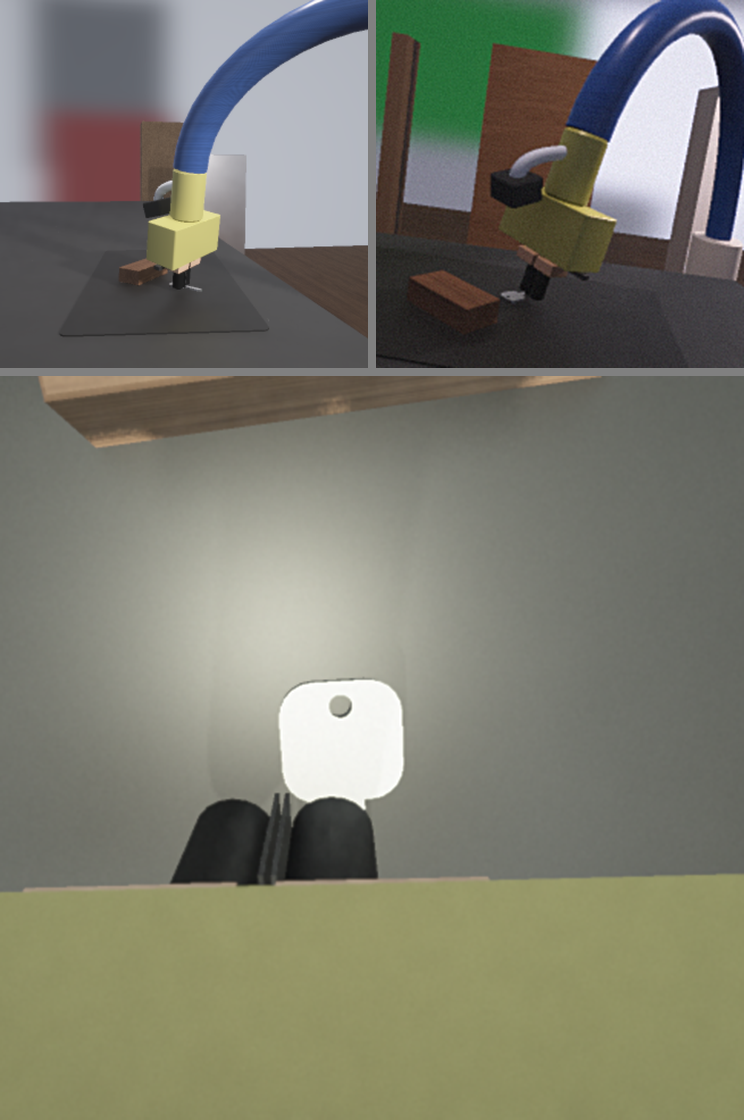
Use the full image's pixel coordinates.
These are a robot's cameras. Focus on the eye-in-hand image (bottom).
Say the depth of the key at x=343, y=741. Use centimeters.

10.2 centimeters or so.

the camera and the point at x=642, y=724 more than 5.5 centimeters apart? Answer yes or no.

Yes

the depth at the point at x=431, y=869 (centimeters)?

Close to 11.4 centimeters.

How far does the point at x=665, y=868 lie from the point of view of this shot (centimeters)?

Its depth is about 12.1 centimeters.

